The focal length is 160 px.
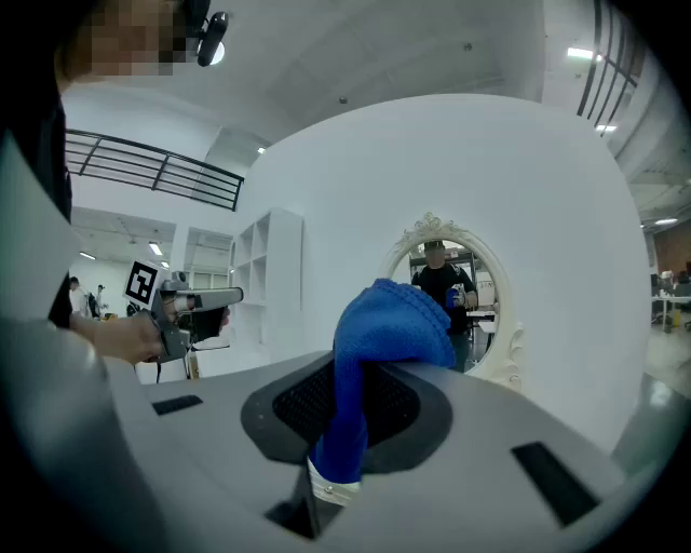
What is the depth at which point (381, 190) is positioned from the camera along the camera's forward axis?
0.80 metres

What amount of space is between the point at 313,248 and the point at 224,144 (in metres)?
4.08

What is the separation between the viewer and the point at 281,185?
1575mm

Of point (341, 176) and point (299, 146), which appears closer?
point (341, 176)

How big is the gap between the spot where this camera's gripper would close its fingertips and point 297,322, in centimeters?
106.3

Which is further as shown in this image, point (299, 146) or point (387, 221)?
point (299, 146)

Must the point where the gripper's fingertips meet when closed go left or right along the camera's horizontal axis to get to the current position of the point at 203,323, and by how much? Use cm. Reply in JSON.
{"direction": "left", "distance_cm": 23.2}

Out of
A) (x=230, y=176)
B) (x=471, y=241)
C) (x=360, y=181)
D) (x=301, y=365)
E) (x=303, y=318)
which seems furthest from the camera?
(x=230, y=176)

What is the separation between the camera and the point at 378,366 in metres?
0.08

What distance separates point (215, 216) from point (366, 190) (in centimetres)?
297.3

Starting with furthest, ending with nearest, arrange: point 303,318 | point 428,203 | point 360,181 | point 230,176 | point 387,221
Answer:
point 230,176
point 303,318
point 360,181
point 387,221
point 428,203

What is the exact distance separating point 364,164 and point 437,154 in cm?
43.9

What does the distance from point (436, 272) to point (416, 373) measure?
66.0 centimetres

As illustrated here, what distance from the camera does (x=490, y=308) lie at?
490 mm

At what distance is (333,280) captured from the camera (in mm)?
955

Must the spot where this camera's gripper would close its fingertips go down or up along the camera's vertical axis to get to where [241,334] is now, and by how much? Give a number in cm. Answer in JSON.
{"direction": "down", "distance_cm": 50.5}

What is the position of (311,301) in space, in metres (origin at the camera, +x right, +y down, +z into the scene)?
(-0.248, 0.195, 1.057)

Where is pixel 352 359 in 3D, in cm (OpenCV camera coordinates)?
(0.2, 5.0, 8.7)

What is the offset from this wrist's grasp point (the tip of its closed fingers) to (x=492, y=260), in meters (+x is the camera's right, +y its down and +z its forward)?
(0.508, -0.094, 0.351)

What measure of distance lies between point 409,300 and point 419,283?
25.08 inches

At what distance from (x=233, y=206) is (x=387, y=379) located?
378.6cm

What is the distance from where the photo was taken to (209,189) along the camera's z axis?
2486mm

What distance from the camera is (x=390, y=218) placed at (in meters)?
0.76

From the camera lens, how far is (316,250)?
1075mm

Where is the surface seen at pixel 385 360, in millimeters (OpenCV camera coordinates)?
(21, 50, 85)

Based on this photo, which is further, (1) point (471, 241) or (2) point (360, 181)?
(2) point (360, 181)

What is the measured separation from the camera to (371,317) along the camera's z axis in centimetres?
9.7
